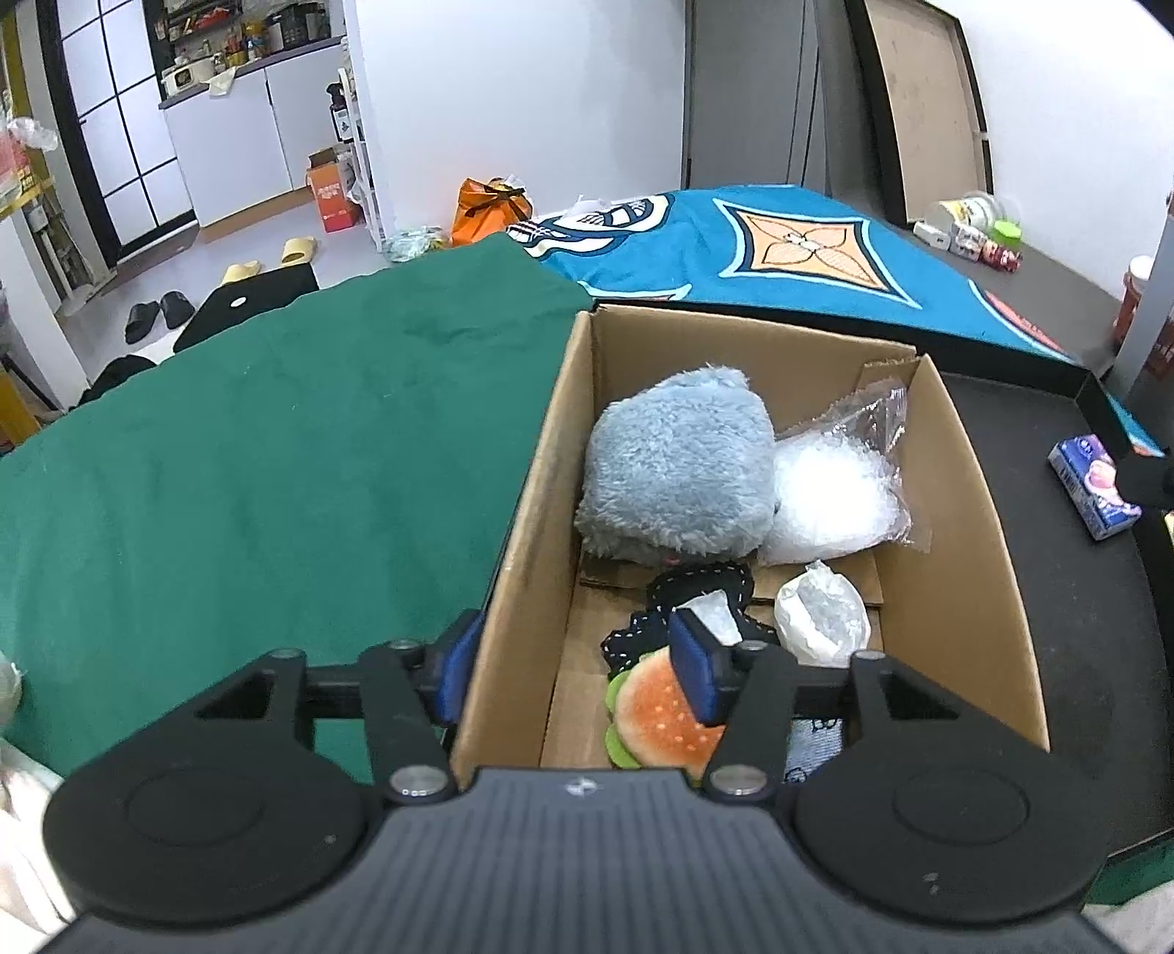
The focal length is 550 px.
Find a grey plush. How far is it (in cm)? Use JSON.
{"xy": [679, 475], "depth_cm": 17.8}
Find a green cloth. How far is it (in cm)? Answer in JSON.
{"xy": [315, 478], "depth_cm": 30.1}
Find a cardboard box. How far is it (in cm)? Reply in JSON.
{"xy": [340, 213], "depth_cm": 161.0}
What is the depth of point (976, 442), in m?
0.281
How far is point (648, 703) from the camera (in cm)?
16.2
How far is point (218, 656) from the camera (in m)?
0.225
